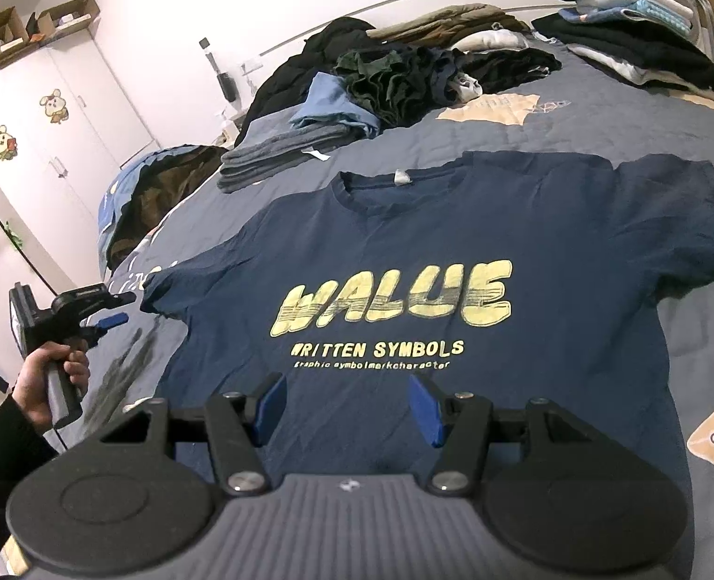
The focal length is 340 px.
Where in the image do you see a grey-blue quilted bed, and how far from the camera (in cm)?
(610, 124), 38.5 cm

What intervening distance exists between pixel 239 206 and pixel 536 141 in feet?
1.826

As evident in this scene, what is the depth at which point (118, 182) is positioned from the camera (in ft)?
3.154

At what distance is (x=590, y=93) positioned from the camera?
48.9 cm

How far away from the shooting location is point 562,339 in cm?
21.0

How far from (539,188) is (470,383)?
234 millimetres

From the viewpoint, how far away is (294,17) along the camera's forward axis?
127.8cm

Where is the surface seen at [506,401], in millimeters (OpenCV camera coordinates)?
(97, 72, 200)

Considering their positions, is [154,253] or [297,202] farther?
[154,253]

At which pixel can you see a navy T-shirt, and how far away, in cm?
[446,246], 33.0 cm

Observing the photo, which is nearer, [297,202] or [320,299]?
[320,299]

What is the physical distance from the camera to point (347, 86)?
70.9cm

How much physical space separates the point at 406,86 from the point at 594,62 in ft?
1.777

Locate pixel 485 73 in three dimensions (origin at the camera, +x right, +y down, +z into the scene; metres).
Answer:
(0.297, -0.496, 0.642)

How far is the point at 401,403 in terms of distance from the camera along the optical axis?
0.232 m

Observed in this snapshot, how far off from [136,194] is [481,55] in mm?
1099

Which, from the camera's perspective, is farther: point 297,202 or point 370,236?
point 297,202

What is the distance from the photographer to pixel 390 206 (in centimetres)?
41.5

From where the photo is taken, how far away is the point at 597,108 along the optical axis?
43.6cm
